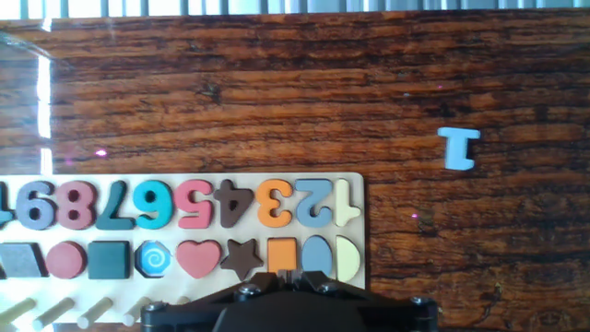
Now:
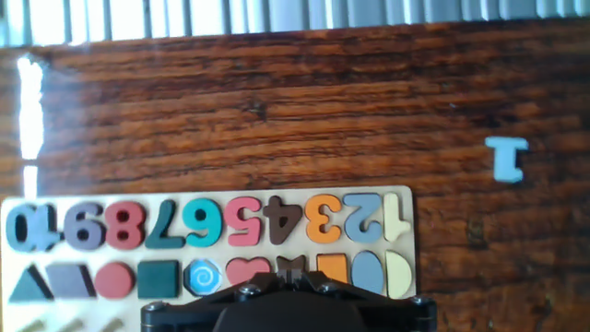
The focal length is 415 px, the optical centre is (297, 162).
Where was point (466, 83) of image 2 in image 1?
[422, 72]
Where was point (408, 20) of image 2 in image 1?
[367, 8]
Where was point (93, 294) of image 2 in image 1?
[45, 273]
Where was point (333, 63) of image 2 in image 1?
[289, 48]
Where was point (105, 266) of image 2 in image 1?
[57, 246]
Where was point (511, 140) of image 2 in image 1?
[463, 130]
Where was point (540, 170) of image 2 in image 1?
[493, 161]
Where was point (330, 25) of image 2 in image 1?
[288, 9]
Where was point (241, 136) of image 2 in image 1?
[194, 118]
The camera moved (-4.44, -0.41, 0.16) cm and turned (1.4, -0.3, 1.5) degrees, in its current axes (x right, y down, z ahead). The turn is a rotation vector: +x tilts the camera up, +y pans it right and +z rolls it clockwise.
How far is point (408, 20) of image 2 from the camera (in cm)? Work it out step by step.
Same point in image 1: (367, 8)
Lens distortion: small
Corrected for the turn = (367, 8) rotated by (-1.4, 0.3, -1.5) degrees = (365, 18)
Parallax in x = 365 - 408 = -43 px
Pixels from centre = 365 - 297 = 68 px
Depth = (focal length * move right - pixels from centre * move ahead) / parallax = (415 * (-4.44) - 68 * 0.16) / (-43) = (-1842.6 - 10.88) / (-43) = -1853.48 / (-43) = 43.1 cm
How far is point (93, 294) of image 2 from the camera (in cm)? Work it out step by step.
Same point in image 1: (45, 273)
Lens distortion: small
Corrected for the turn = (45, 273) rotated by (-1.4, 0.3, -1.5) degrees = (49, 290)
Parallax in x = 49 - 93 = -44 px
Pixels from centre = 49 - 297 = -248 px
Depth = (focal length * move right - pixels from centre * move ahead) / parallax = (415 * (-4.44) - (-248) * 0.16) / (-44) = (-1842.6 - (-39.68)) / (-44) = -1802.92 / (-44) = 41.0 cm
